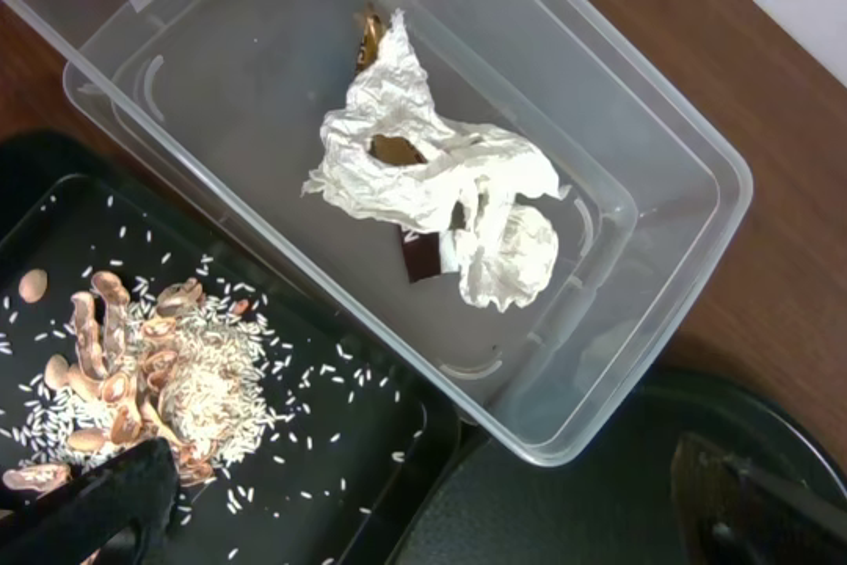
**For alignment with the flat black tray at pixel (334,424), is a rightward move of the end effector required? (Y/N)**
N

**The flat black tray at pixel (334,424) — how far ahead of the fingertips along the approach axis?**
15.8 cm

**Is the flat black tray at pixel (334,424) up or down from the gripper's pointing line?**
down

